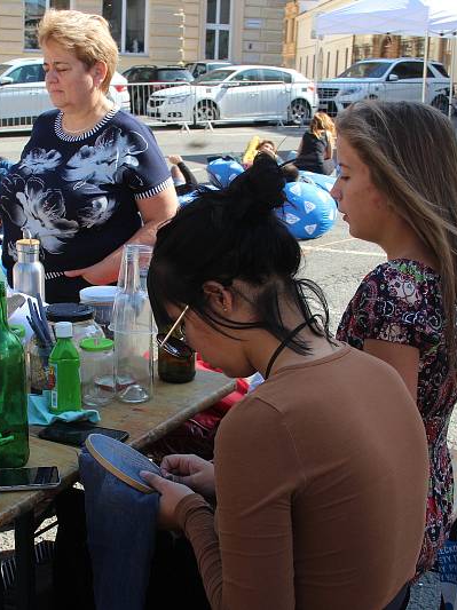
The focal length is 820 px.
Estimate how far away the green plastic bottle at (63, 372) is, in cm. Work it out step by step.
Edge pixels: (63, 321), (66, 411)
True size ≈ 22.5 cm
Apparent size = √((66 - 63)² + (411 - 321)²) = 90 px
Distance = focal length · true size / apparent size = 820 · 22.5 / 90 = 205.0 cm
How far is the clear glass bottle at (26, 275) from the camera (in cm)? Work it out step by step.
Edge pixels: (27, 238), (28, 295)
True size ≈ 17.0 cm
Apparent size = √((28 - 27)² + (295 - 238)²) = 57 px
Distance = focal length · true size / apparent size = 820 · 17.0 / 57 = 244.6 cm
